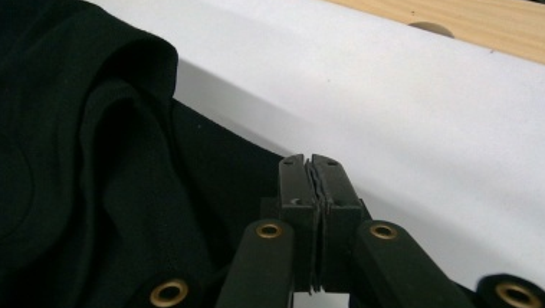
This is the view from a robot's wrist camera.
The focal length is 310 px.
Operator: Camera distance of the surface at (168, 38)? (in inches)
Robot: 11.3 in
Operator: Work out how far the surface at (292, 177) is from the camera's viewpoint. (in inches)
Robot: 3.6 in
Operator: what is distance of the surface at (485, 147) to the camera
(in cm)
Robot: 18.7 cm
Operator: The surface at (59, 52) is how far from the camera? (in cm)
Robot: 19.2 cm
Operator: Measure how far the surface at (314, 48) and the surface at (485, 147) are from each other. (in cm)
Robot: 14.1 cm
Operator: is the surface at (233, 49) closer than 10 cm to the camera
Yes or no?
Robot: no
